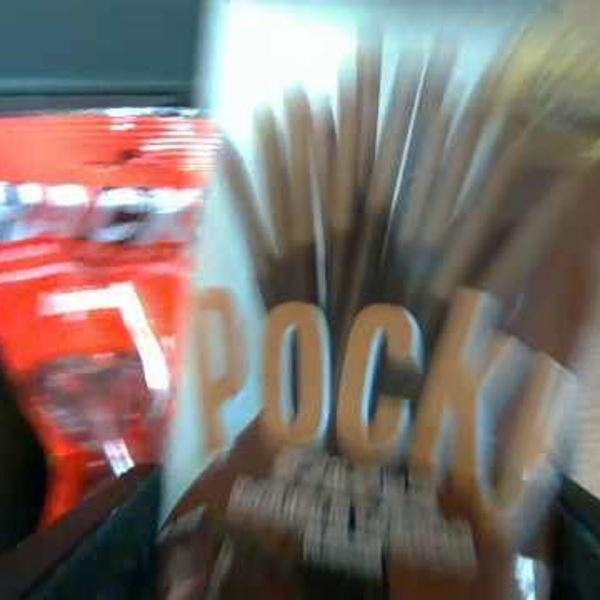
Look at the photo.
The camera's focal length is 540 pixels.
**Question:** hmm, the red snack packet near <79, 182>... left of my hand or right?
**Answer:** left

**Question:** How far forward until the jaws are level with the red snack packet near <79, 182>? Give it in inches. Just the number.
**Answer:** 3.4

